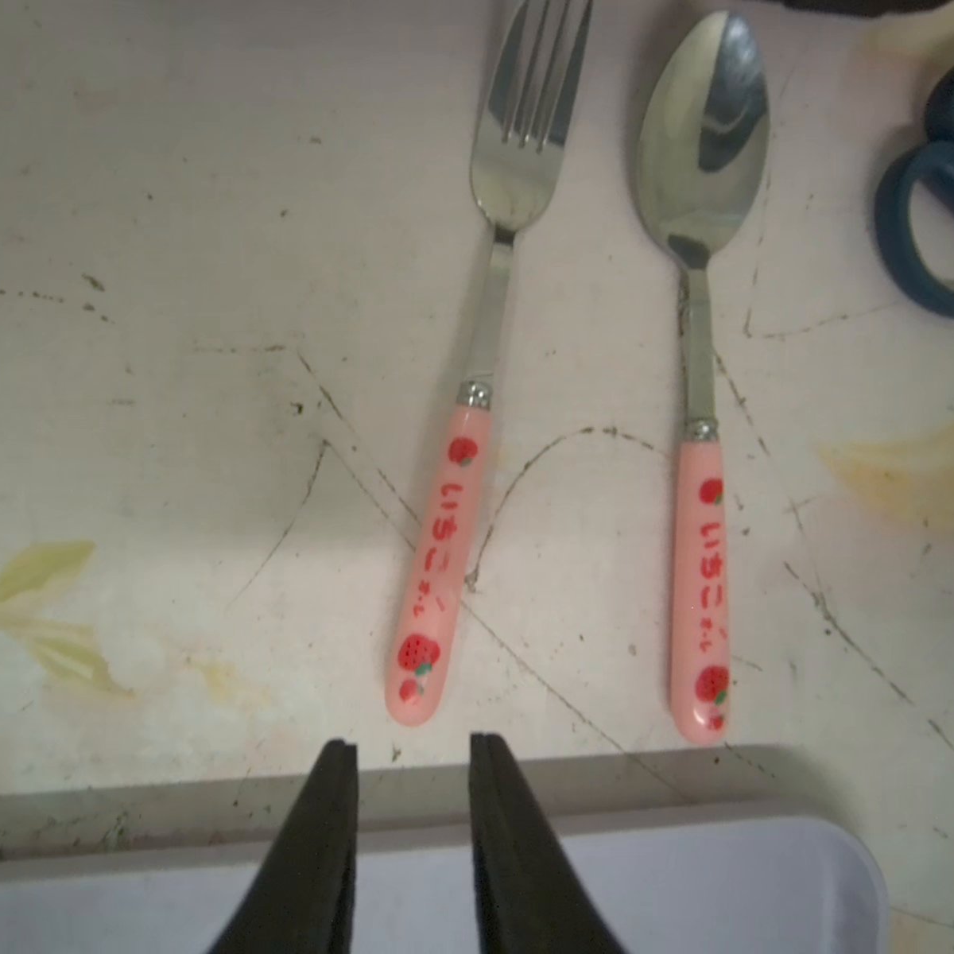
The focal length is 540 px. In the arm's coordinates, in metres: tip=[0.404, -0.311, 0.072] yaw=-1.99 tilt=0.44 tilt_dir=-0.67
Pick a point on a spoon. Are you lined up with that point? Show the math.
Spoon: at (702, 150)
Going straight down, the gripper lands at: (396, 666)
Gap right in the image ≈ 0.078 m
Gap up in the image ≈ 0.124 m
Image right, in the arm's axes = (cos(yaw), sin(yaw)) = (cos(-1.99), sin(-1.99)) = (-0.407, -0.913)
Image up, in the arm's axes = (-sin(yaw), cos(yaw)) = (0.913, -0.407)
Move = gap right × image right + gap up × image up = 0.078 × (-0.407, -0.913) + 0.124 × (0.913, -0.407) = (0.081, -0.122) m
Goal = tip + move = (0.404, -0.311) + (0.081, -0.122) = (0.485, -0.433) m
Length of the move = √(0.081² + (-0.122)²) = 0.146 m
Lined up (within 0.02 m)? 0.146 ≥ 0.02, so no
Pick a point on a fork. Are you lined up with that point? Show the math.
Fork: at (527, 110)
Going straight down, the gripper lands at: (396, 666)
Gap right in the image ≈ 0.035 m
Gap up in the image ≈ 0.135 m
Image right, in the arm's axes = (cos(yaw), sin(yaw)) = (cos(-1.99), sin(-1.99)) = (-0.407, -0.913)
Image up, in the arm's axes = (-sin(yaw), cos(yaw)) = (0.913, -0.407)
Move = gap right × image right + gap up × image up = 0.035 × (-0.407, -0.913) + 0.135 × (0.913, -0.407) = (0.109, -0.087) m
Goal = tip + move = (0.404, -0.311) + (0.109, -0.087) = (0.513, -0.398) m
Length of the move = √(0.109² + (-0.087)²) = 0.139 m
Lined up (within 0.02 m)? 0.139 ≥ 0.02, so no
